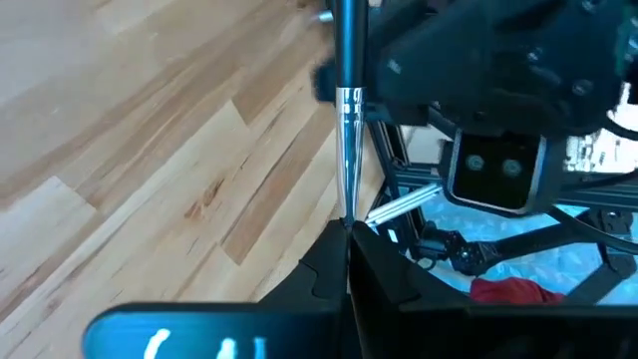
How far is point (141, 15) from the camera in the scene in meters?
0.227

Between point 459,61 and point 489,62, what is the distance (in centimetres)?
1.1

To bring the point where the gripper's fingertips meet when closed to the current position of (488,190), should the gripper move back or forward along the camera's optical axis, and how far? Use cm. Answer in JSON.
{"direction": "forward", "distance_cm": 5.8}

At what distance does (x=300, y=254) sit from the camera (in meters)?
0.414

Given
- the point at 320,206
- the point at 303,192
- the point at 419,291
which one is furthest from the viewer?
the point at 320,206

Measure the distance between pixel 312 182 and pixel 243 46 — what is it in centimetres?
18.3

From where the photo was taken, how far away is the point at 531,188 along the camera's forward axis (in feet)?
0.509

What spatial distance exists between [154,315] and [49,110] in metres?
0.222

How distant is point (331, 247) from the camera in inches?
3.28

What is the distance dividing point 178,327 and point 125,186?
234 mm

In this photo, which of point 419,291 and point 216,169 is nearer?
point 419,291

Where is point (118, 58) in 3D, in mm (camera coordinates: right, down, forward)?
(-139, -85, 218)

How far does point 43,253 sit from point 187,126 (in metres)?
0.129

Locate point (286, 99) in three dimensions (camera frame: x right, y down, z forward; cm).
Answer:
(-3.9, -9.4, 36.1)

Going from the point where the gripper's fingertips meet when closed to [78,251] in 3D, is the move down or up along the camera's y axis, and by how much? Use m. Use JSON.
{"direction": "down", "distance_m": 0.027}

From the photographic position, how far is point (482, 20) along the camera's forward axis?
97 millimetres

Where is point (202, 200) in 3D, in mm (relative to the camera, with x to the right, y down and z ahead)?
(-105, 16, 286)

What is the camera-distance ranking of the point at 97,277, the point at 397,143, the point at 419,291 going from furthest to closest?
the point at 397,143
the point at 97,277
the point at 419,291

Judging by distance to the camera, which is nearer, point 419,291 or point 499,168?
point 419,291

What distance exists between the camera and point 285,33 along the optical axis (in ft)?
1.142

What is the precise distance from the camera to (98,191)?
218 mm

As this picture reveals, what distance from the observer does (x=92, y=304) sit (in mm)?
223

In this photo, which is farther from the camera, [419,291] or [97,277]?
[97,277]

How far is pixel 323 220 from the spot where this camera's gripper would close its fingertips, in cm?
33.9

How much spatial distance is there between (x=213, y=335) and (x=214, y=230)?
282mm

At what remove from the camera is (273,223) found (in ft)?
1.198

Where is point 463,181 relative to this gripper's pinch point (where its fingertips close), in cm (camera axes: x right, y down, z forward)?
(6.7, -2.0, 6.7)
